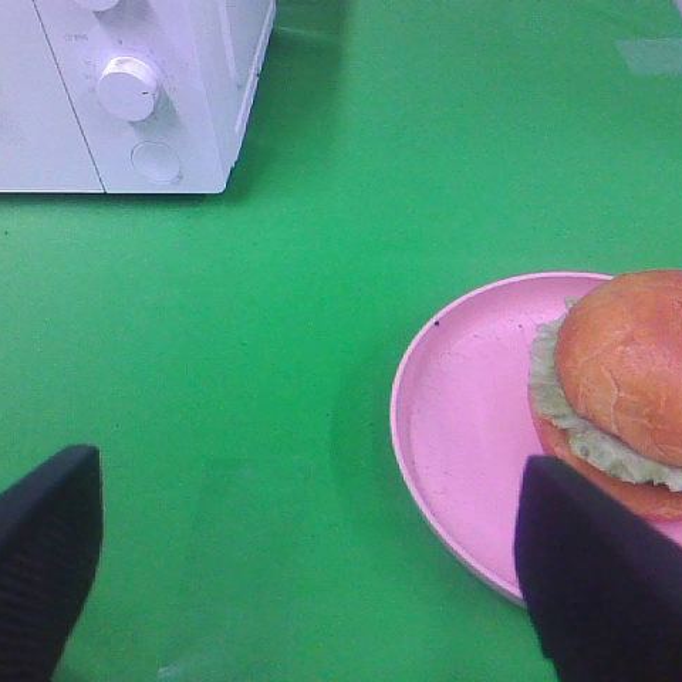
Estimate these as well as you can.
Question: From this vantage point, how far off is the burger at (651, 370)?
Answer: Approximately 27.1 cm

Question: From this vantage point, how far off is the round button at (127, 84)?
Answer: Approximately 43.6 cm

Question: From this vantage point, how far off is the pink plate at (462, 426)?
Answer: Approximately 38.5 cm

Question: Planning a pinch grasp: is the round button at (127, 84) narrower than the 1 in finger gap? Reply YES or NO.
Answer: NO

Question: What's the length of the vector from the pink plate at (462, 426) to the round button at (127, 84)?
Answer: Approximately 28.4 cm

